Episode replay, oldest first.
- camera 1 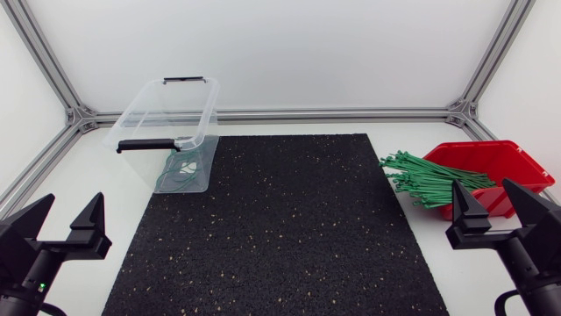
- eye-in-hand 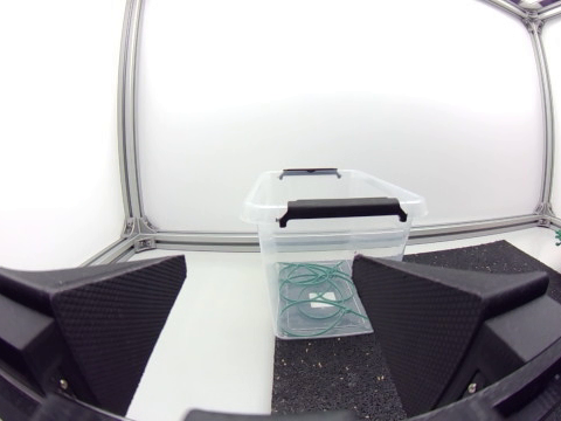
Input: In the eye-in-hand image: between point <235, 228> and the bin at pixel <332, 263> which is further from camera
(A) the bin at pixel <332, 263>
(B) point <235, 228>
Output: B
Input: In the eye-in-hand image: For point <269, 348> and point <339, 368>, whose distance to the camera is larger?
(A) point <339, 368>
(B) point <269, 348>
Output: B
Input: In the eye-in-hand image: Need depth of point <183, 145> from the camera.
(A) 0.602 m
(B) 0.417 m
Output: A
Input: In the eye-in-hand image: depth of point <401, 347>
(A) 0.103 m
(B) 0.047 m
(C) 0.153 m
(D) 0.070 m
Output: D
